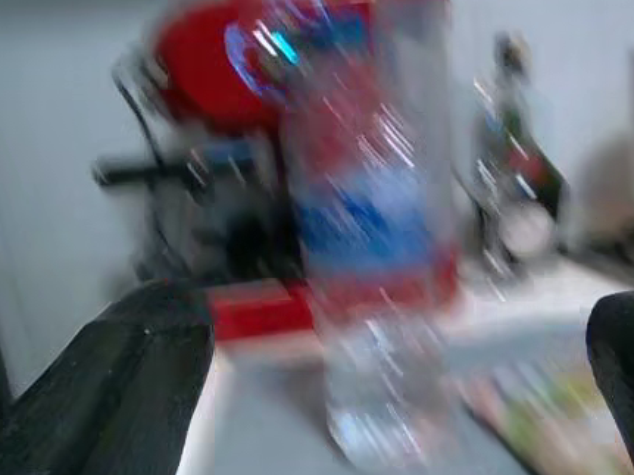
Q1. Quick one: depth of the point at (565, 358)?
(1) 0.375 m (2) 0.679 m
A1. (1)

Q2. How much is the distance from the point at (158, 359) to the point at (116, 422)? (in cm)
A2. 1.2 cm

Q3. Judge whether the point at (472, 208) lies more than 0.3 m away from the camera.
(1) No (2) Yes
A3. (2)

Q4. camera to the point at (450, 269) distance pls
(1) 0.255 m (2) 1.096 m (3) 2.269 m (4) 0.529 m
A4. (4)

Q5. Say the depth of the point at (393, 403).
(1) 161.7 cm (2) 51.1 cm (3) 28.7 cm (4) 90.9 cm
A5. (3)

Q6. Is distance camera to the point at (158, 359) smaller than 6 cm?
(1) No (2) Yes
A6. (1)

